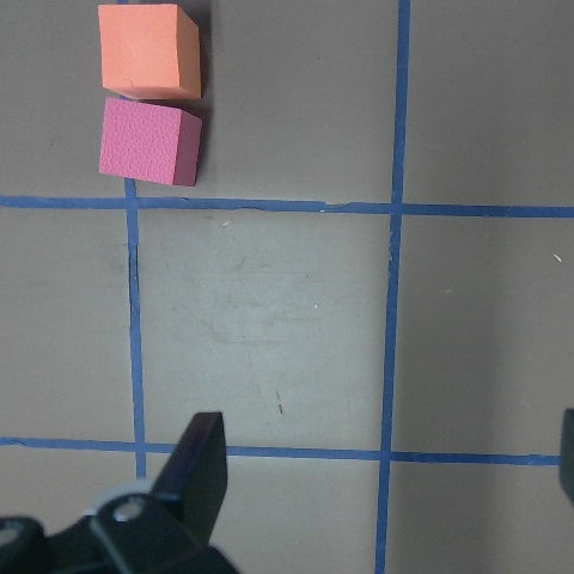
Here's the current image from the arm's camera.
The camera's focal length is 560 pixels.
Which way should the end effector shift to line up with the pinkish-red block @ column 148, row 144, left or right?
left
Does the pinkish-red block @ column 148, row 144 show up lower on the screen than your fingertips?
no
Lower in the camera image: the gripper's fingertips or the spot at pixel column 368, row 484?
the spot at pixel column 368, row 484
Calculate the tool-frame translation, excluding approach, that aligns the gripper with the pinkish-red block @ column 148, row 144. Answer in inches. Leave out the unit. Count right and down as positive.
-7.0, -3.5
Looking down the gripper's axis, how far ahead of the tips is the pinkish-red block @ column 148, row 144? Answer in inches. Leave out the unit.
11.8
